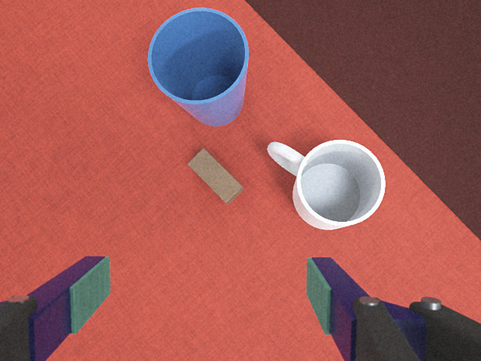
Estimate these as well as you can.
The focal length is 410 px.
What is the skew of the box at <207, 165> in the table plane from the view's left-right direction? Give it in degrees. 45
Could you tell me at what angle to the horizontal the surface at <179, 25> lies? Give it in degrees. 83
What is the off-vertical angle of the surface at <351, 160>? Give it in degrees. 0
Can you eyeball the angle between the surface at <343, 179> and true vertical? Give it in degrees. 90
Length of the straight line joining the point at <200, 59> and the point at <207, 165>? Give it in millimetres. 108
